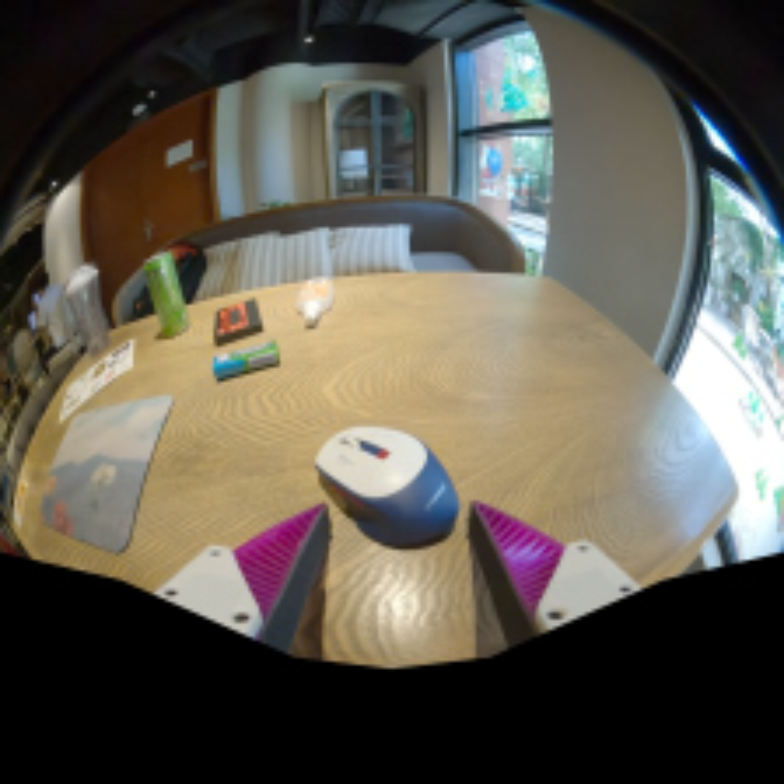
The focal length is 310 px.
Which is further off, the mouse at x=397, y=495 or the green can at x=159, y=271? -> green can
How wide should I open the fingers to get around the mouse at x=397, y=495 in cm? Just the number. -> 6.5
